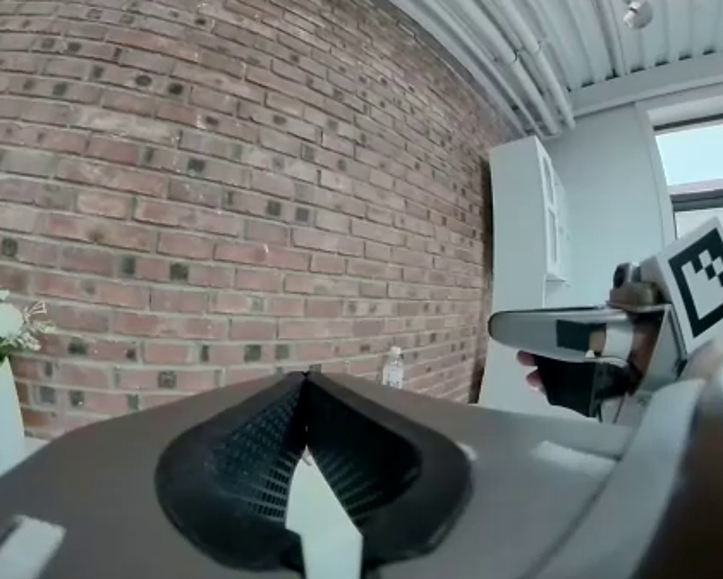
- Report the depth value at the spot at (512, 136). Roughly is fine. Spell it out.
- one hundred seventy-six centimetres
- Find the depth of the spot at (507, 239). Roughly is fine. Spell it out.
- one hundred twenty centimetres
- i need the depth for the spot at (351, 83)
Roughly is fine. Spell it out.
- seventy centimetres
